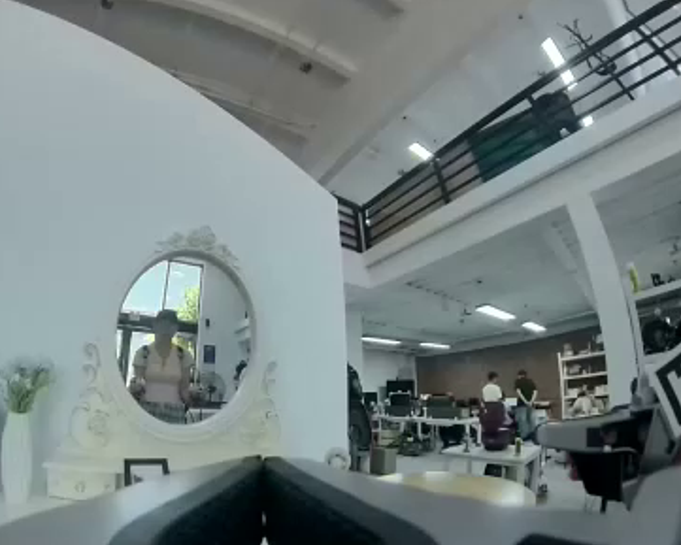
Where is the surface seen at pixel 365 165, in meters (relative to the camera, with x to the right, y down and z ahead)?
(0.535, -2.138, 5.754)

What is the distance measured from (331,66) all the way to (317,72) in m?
0.249

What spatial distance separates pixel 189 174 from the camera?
998 mm

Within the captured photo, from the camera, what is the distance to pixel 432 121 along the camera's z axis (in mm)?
5316

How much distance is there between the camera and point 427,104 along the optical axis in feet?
16.355

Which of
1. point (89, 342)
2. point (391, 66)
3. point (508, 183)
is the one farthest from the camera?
point (391, 66)

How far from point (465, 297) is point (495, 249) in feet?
5.746

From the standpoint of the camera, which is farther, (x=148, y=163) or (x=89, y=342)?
(x=148, y=163)

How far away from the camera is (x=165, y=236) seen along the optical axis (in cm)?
84.4

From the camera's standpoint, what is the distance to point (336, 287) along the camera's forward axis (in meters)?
1.304

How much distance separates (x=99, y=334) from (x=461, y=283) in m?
4.293

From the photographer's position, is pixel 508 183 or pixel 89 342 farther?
pixel 508 183

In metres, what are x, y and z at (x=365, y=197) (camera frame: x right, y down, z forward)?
(0.538, -1.581, 6.130)

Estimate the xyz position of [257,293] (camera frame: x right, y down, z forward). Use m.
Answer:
(-0.295, 0.072, 0.994)

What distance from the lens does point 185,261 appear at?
0.896m

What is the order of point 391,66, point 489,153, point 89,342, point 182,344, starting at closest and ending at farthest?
1. point 89,342
2. point 182,344
3. point 489,153
4. point 391,66

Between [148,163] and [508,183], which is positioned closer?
[148,163]

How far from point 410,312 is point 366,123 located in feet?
10.370

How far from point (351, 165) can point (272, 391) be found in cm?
540.8

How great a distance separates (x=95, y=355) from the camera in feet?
1.899

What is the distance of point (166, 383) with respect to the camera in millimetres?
727

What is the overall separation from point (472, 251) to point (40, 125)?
337.9 centimetres

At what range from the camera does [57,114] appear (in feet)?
2.370
